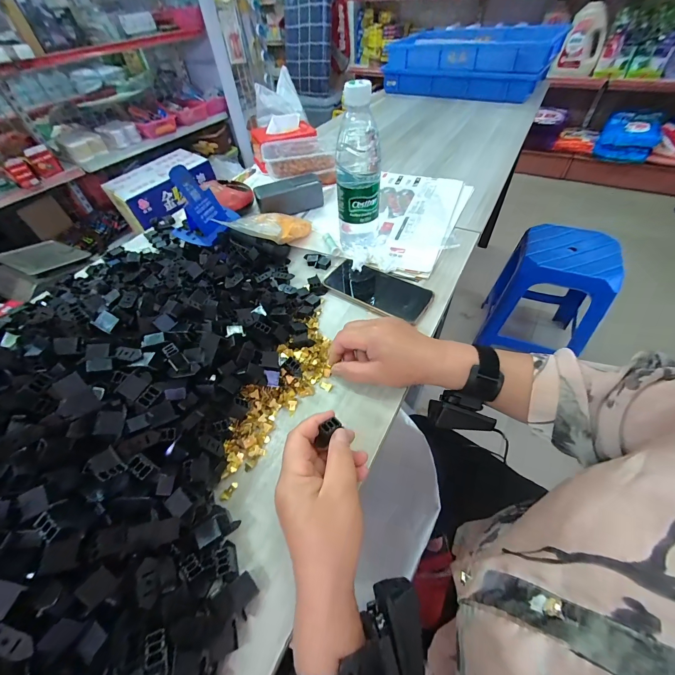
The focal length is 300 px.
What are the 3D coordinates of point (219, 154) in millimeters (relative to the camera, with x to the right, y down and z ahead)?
(-691, -1070, 1779)

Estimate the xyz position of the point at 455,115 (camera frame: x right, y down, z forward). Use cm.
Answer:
(40.3, -75.6, 103.6)

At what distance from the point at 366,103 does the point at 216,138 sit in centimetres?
188.6

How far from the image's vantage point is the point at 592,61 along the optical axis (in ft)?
5.354

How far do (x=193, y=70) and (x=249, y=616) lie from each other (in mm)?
2562

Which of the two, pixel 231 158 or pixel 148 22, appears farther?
pixel 231 158

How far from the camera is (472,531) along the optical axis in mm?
379

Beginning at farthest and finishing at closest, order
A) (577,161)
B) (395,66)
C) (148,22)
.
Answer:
(577,161) → (148,22) → (395,66)

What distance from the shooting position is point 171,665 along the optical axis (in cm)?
20.5

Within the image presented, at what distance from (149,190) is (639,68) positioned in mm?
2510

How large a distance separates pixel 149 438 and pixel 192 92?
2.451m

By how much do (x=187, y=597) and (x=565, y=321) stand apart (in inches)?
61.44

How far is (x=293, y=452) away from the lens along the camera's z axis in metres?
0.249

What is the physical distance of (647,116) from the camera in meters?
1.755

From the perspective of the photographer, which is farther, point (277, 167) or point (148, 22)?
point (148, 22)

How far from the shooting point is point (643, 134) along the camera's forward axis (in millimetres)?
1692

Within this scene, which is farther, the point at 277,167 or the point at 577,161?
the point at 577,161

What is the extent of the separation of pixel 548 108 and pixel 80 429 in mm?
2727

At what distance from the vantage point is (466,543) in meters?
0.367

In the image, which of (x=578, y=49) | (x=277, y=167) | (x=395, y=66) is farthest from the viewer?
(x=578, y=49)

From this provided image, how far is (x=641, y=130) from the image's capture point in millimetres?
1703

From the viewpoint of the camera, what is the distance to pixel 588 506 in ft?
0.694

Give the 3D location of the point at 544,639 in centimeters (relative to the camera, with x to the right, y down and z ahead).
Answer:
(12.2, 17.8, 18.0)
